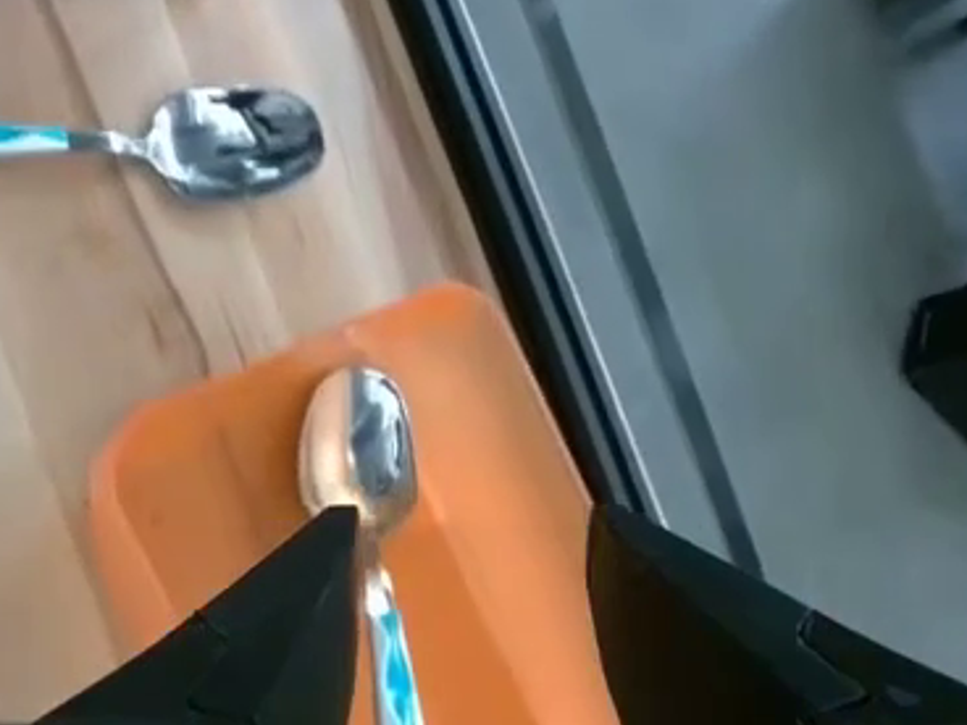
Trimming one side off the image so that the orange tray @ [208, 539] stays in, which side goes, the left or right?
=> right
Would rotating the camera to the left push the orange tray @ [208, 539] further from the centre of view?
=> no
